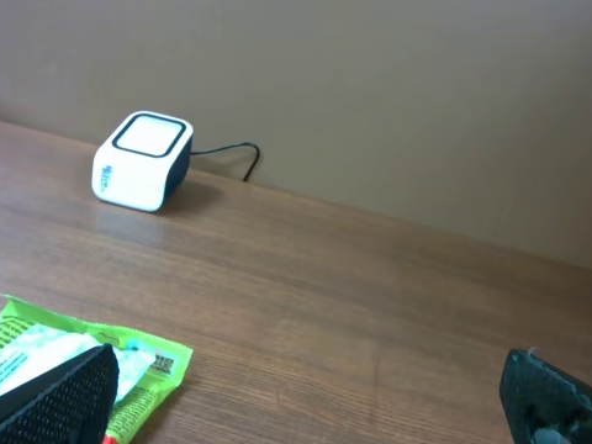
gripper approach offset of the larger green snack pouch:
5 inches.
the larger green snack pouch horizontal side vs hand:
Left.
